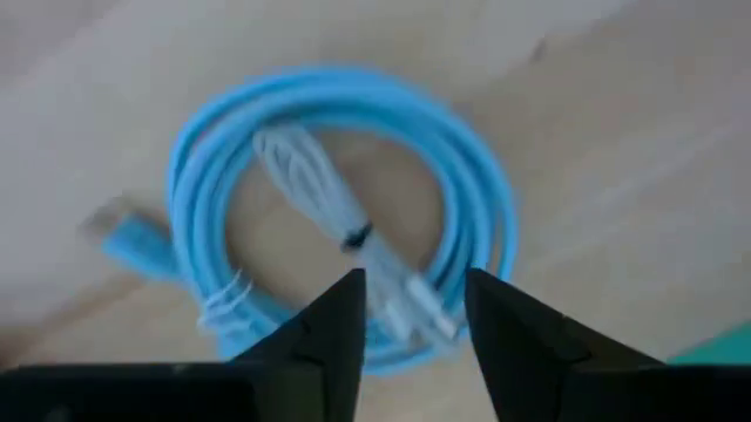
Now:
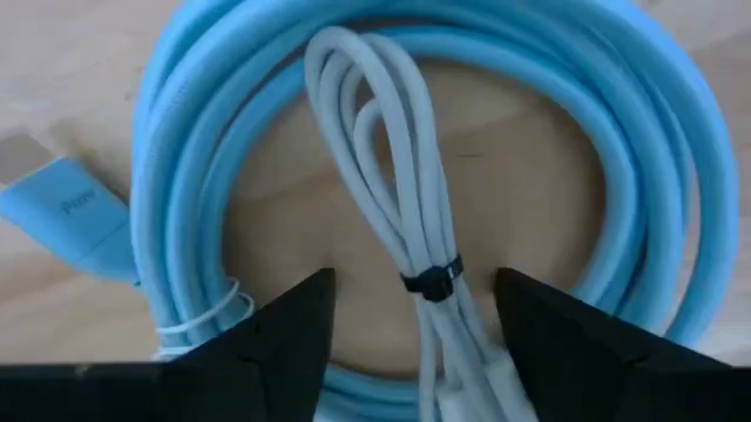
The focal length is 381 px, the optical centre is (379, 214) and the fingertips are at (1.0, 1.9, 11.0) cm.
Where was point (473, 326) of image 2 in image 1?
[391, 258]
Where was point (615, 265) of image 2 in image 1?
[455, 227]
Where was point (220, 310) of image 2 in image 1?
[232, 286]
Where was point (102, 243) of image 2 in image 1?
[157, 258]
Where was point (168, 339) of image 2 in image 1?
[206, 309]
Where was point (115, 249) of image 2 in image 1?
[164, 261]
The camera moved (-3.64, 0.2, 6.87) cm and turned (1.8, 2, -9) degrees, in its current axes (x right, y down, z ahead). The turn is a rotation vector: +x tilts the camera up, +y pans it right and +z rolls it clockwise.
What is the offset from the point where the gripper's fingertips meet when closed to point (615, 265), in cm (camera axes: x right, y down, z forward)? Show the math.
Same point in image 1: (455, 227)
Lens distortion: small
Without the rotation = (455, 227) rotated by (-1.8, -2, 9) degrees = (438, 249)
Disparity in x = 438 − 615 = -177 px
Pixels from centre = 438 − 379 = 59 px
Depth = (focal length × move right − pixels from centre × move ahead) ÷ disparity = (381 × (-3.64) − 59 × 6.87) ÷ (-177) = (-1386.84 − 405.33) ÷ (-177) = -1792.17 ÷ (-177) = 10.1 cm
Right of the camera = (x − centre x) × depth ÷ focal length = (615 − 379) × 10.1 ÷ 381 = 6.3 cm
Down from the camera = (y − centre y) × depth ÷ focal length = (265 − 214) × 10.1 ÷ 381 = 1.4 cm
From the fingertips = (right, down, depth) − fingertips = (6.3, 1.4, 10.1) − (1.0, 1.9, 11.0) = (5.3, -0.5, -0.9) cm
Between the fingers? no
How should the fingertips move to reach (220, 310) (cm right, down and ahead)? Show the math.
Same point in image 1: (232, 286)
Lens distortion: small
Without the rotation = (232, 286) rotated by (-1.8, -2, 9) degrees = (205, 274)
Disparity in y = 274 − 310 = -36 px
Pixels from centre = 274 − 214 = 60 px
Depth = (focal length × move down − pixels from centre × move ahead) ÷ disparity = (381 × 0.2 − 60 × 6.87) ÷ (-36) = (76.2 − 412.2) ÷ (-36) = -336 ÷ (-36) = 9.3 cm
Right of the camera = (x − centre x) × depth ÷ focal length = (220 − 379) × 9.3 ÷ 381 = -3.9 cm
Down from the camera = (y − centre y) × depth ÷ focal length = (310 − 214) × 9.3 ÷ 381 = 2.3 cm
From the fingertips = (right, down, depth) − fingertips = (-3.9, 2.3, 9.3) − (1.0, 1.9, 11.0) = (-4.9, 0.4, -1.7) cm
Between the fingers? maybe
